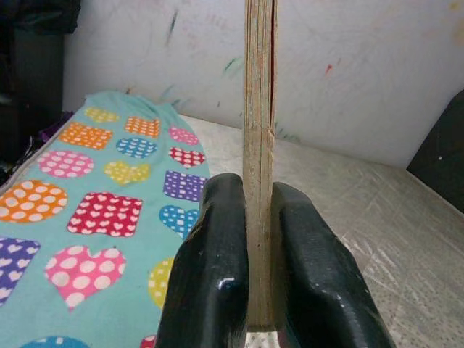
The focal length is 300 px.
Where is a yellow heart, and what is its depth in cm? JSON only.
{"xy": [123, 173], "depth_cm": 80.6}
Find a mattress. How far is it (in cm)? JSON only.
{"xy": [402, 232], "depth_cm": 103.2}
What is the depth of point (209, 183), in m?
0.099
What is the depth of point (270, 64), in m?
0.096
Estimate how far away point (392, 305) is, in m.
0.686
